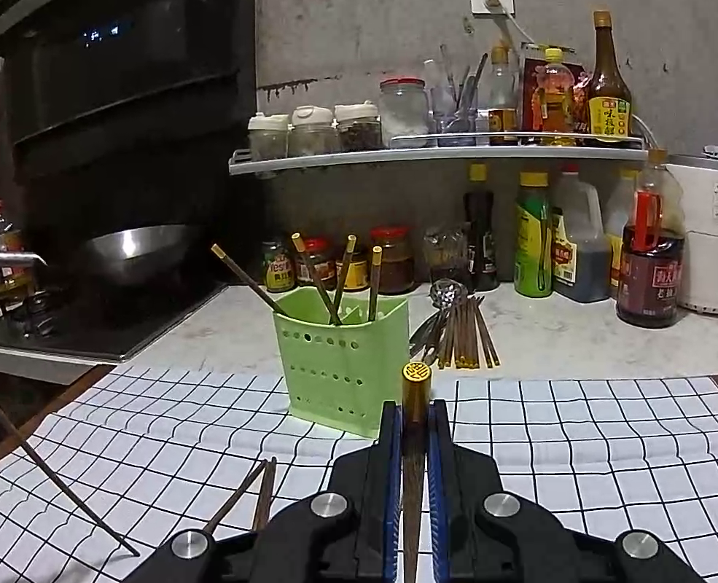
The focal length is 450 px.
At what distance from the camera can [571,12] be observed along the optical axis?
2.310 feet

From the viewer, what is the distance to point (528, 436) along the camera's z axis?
421 millimetres

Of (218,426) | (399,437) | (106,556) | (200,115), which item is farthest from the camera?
(200,115)

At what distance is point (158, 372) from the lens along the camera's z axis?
64.6 centimetres

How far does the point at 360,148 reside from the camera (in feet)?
2.663

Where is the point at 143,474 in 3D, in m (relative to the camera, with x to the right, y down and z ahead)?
(-0.234, 0.190, 0.410)

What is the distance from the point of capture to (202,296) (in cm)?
96.1

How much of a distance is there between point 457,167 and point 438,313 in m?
0.308

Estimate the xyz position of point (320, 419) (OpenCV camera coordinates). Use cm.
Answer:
(-4.5, 14.3, 49.2)

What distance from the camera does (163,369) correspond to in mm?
649

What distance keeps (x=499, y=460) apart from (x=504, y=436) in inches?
1.77

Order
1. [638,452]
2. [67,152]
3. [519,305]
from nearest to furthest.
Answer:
[638,452] < [519,305] < [67,152]

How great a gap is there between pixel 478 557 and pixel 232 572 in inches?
1.70

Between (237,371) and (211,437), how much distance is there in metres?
0.181

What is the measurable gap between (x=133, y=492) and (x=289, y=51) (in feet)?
2.847

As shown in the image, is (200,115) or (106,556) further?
(200,115)

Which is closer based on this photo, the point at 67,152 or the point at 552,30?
the point at 552,30

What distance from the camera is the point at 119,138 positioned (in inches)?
38.32

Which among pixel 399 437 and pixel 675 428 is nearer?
pixel 399 437

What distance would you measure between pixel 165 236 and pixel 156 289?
7.17 inches

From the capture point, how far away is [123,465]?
1.392 feet

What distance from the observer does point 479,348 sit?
63.4 cm

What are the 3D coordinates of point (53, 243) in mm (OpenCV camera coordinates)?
(-945, -154, 1144)
